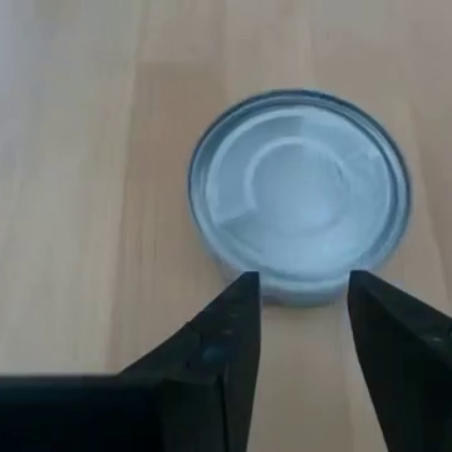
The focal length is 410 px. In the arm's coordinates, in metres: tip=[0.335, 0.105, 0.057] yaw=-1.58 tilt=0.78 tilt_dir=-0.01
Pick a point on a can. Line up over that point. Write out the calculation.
Can: pixel (300, 181)
Going straight down, the gripper lands at: (287, 338)
Error right in the picture: about 0.004 m
Error up in the picture: about 0.052 m
Picture right, in the arm's axes = (cos(yaw), sin(yaw)) = (cos(-1.58), sin(-1.58)) = (-0.009, -1.000)
Picture up, in the arm's axes = (-sin(yaw), cos(yaw)) = (1.000, -0.009)
Move = error right * picture right + error up * picture up = 0.004 * (-0.009, -1.000) + 0.052 * (1.000, -0.009) = (0.052, -0.004) m
Goal = tip + move = (0.335, 0.105) + (0.052, -0.004) = (0.387, 0.101) m
Length of the move = sqrt(0.052^2 + (-0.004)^2) = 0.052 m
Already lined up (within 0.02 m)? 0.052 >= 0.02, so no
